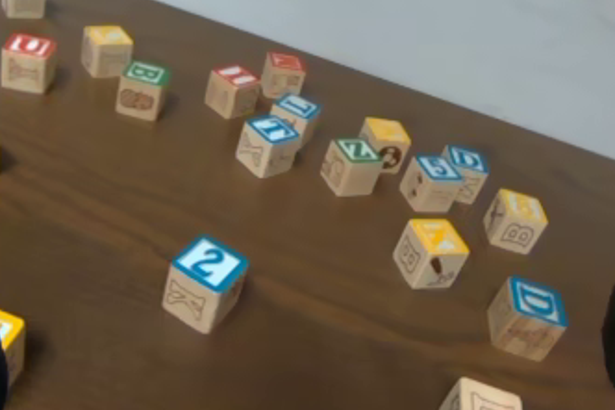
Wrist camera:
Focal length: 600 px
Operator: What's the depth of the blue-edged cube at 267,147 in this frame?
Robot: 406mm.
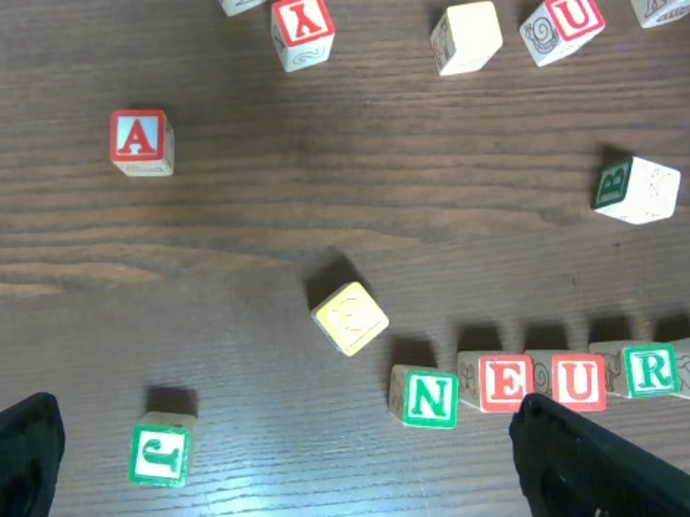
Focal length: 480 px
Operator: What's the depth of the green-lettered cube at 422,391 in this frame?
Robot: 258mm.
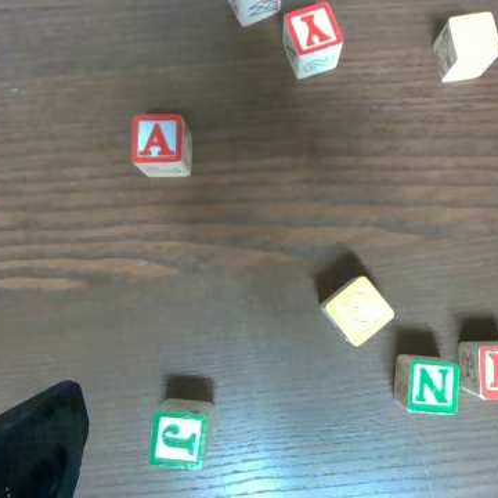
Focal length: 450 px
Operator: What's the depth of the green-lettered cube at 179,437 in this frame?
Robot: 248mm.
